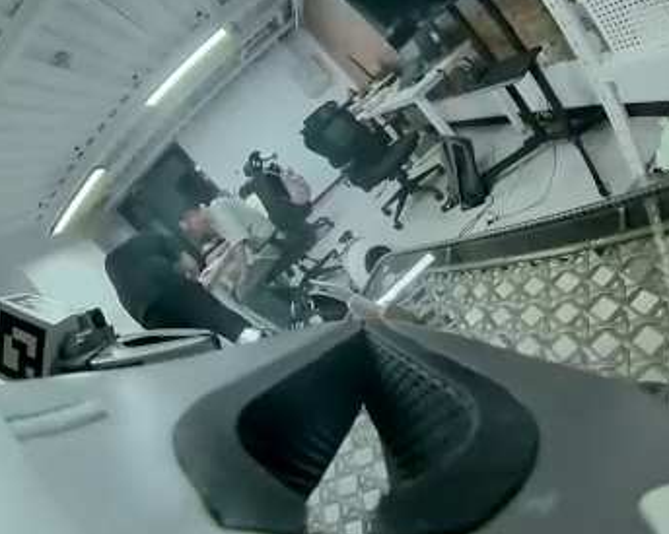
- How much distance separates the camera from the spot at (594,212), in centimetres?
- 28.5 cm
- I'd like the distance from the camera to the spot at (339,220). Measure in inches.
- 138.2 in
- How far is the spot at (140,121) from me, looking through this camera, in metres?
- 3.405 m
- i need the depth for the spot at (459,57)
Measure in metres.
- 1.414 m
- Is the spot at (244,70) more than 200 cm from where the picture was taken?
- yes
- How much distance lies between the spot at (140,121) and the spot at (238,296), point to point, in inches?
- 127.0 in
